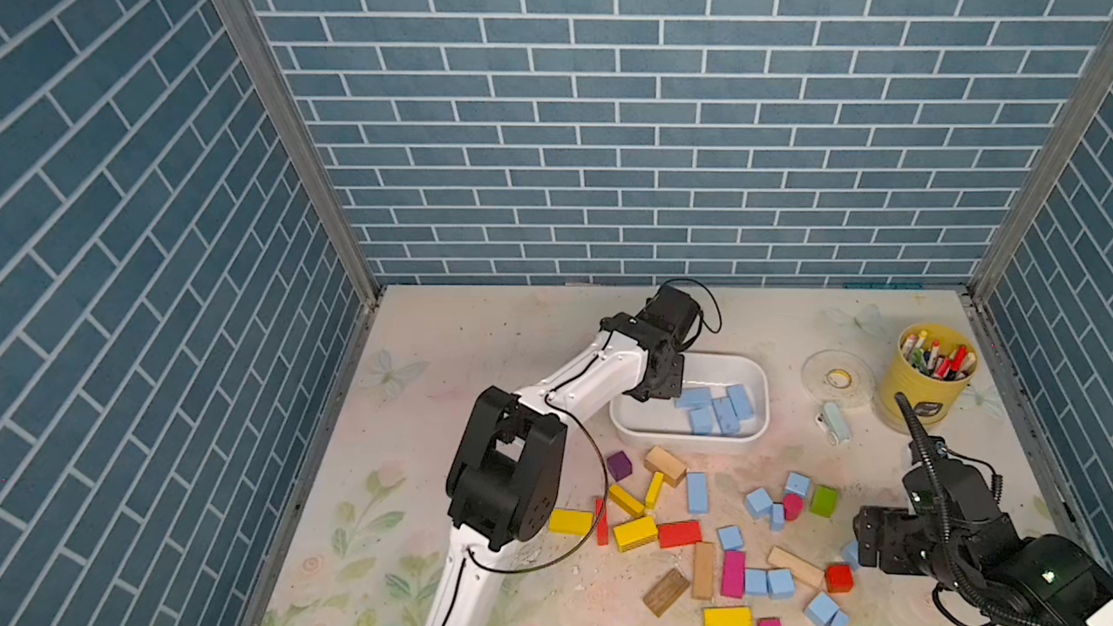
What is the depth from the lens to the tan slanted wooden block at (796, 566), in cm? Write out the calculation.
Real span ≈ 8.4 cm
Edges: (767, 551), (824, 580)
Apparent span = sqrt((824 - 767)^2 + (580 - 551)^2) = 64 px
Focal length ≈ 640 px
Depth = focal length * real span / apparent span = 640 * 8.4 / 64 = 84.0 cm
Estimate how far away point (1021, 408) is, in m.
1.129
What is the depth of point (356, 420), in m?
1.055
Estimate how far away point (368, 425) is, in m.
1.060
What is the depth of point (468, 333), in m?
1.170
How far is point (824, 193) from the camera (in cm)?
110.6
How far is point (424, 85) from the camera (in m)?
0.953
